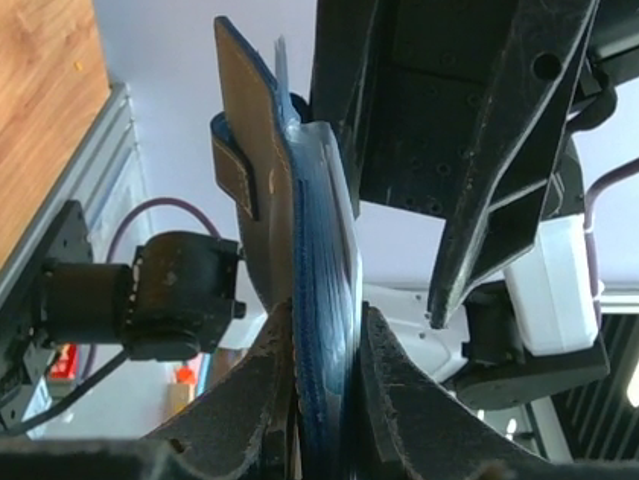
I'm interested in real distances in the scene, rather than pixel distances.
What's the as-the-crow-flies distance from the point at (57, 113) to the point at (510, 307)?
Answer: 40.5 cm
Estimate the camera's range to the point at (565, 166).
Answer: 33.6 cm
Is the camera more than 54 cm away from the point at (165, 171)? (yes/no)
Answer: yes
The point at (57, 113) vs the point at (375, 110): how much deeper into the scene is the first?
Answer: 31.3 cm
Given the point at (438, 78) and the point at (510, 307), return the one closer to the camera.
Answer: the point at (438, 78)
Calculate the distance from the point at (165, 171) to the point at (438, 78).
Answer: 62.3 cm
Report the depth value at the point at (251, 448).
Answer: 7.2 cm
